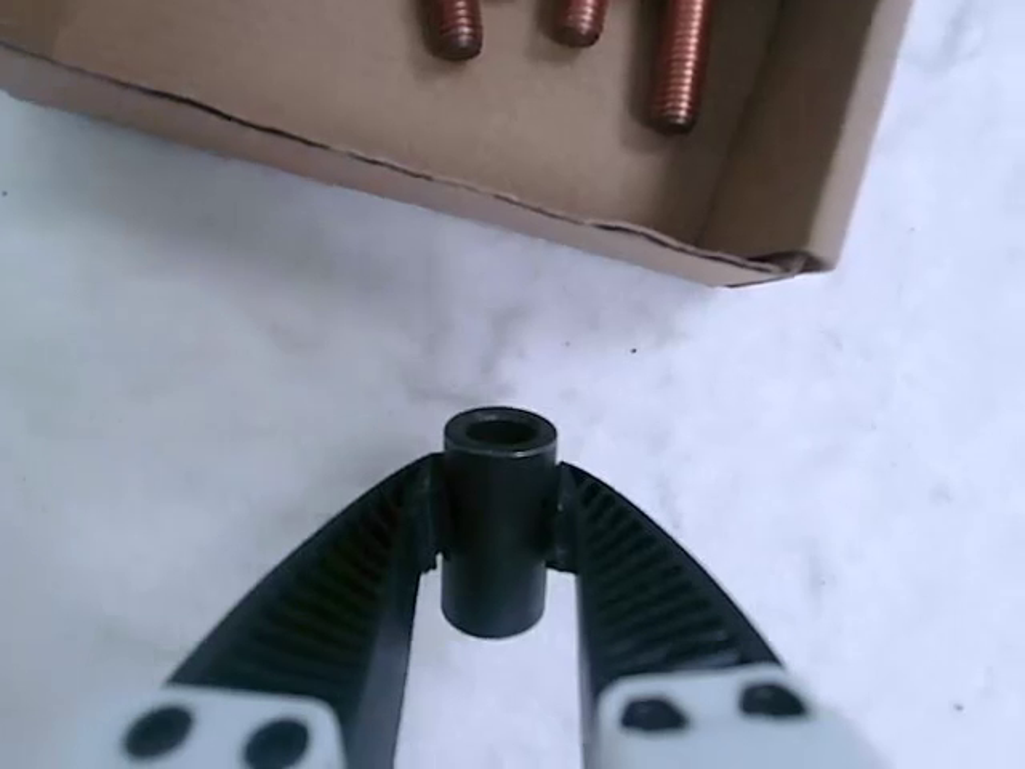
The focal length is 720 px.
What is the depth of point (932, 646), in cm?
16.0
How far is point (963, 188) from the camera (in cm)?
15.7
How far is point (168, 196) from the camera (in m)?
0.148
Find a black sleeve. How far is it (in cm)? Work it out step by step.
Pixel: (498, 529)
Edges: (484, 638), (507, 407)
Size in pixels = sqrt((507 - 484)**2 + (638 - 407)**2) = 232 px
True size ~ 4.2 cm
Distance = focal length * true size / size in pixels = 720 * 4.2 / 232 = 13.0 cm
